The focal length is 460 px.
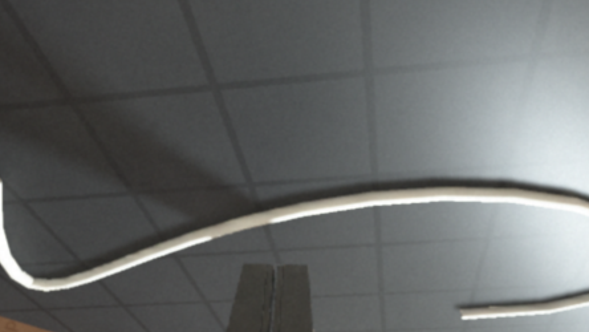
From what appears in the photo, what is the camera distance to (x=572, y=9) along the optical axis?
0.266 ft

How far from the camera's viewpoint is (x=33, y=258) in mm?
157

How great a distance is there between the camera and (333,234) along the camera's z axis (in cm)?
13.9

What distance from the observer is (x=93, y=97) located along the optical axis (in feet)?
0.34

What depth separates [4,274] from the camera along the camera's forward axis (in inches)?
6.55

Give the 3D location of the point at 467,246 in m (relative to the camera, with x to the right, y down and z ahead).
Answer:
(0.054, 0.025, 0.141)

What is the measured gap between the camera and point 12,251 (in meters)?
0.15

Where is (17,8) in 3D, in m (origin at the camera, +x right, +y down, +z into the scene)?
(-0.052, -0.030, 0.088)

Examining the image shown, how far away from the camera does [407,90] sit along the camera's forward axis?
97mm

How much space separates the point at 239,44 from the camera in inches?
3.58

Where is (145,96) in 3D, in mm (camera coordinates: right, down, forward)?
(-33, -15, 102)

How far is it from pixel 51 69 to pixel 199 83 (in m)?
0.03

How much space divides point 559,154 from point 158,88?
0.10 meters

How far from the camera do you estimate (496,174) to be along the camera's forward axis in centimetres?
11.6
